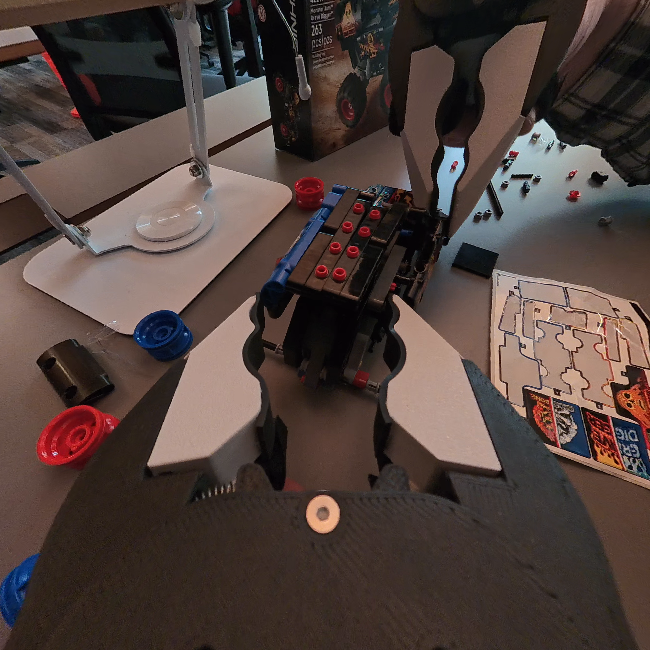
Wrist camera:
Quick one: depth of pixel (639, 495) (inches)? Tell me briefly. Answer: Roughly 5.6 in.
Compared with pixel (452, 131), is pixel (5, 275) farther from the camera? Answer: Yep
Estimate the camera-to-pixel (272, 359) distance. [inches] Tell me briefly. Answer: Roughly 7.5 in from the viewpoint.
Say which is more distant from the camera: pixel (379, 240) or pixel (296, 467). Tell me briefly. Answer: Pixel (296, 467) is more distant.
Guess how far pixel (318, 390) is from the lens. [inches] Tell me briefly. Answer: Pixel (318, 390) sits about 7.0 in away.
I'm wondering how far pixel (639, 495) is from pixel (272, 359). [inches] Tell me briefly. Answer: Close to 8.5 in.
